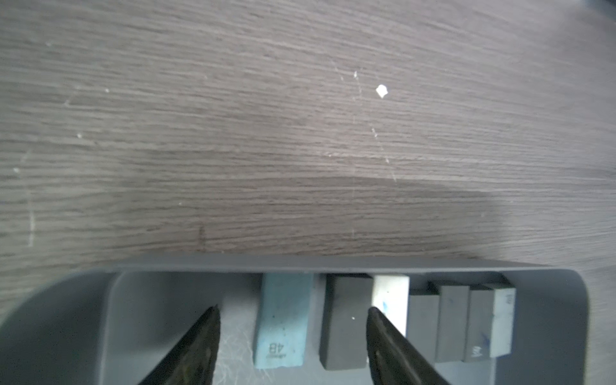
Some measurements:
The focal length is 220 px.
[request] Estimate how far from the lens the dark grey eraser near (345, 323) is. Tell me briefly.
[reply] In this image, the depth of the dark grey eraser near (345, 323) is roughly 4.7 inches.
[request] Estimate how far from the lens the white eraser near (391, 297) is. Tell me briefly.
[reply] In this image, the depth of the white eraser near (391, 297) is roughly 4.8 inches.
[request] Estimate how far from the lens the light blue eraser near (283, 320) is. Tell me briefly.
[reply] In this image, the depth of the light blue eraser near (283, 320) is roughly 4.3 inches.
